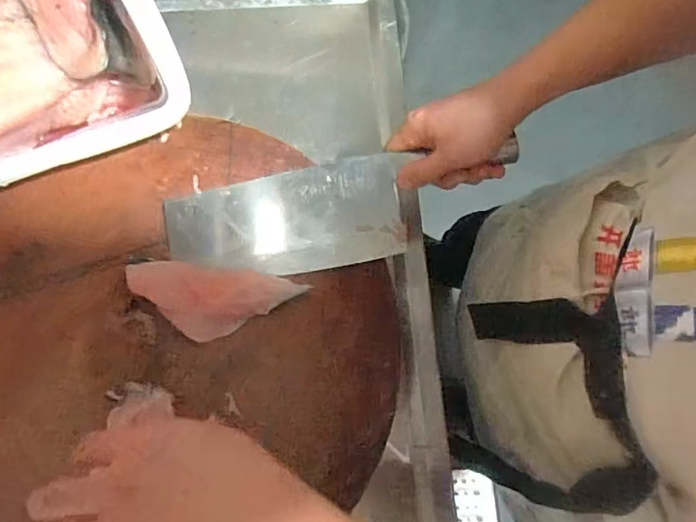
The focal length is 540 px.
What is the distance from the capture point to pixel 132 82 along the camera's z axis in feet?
1.748

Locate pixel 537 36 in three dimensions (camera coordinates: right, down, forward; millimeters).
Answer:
(582, -697, 1626)

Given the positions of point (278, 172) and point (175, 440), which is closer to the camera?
point (175, 440)

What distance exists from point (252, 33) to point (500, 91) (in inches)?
13.98

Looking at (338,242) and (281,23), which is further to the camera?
(281,23)

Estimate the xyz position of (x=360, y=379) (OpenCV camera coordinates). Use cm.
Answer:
(0.9, 9.7, 47.1)

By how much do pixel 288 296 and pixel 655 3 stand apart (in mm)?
357

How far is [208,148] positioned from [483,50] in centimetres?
133.3

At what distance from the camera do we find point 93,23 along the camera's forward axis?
1.580 feet

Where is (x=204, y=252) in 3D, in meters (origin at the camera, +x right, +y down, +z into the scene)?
(-0.128, -0.010, 0.482)

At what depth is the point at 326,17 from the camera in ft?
2.140

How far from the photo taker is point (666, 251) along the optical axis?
28.2cm

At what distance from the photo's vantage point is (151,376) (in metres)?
0.462

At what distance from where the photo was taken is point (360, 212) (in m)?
0.484

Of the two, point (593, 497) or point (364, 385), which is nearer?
point (593, 497)

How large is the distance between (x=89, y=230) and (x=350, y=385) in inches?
10.61

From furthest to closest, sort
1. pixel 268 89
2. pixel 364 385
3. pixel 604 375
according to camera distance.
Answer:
pixel 268 89
pixel 364 385
pixel 604 375

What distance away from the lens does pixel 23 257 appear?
1.569 ft

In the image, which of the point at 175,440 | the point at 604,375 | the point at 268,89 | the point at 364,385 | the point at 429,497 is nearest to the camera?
the point at 175,440

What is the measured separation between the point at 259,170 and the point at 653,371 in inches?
13.85

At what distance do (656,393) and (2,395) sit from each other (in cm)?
47.3

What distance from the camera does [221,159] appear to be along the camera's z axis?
504 mm

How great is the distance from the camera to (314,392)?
1.532 feet
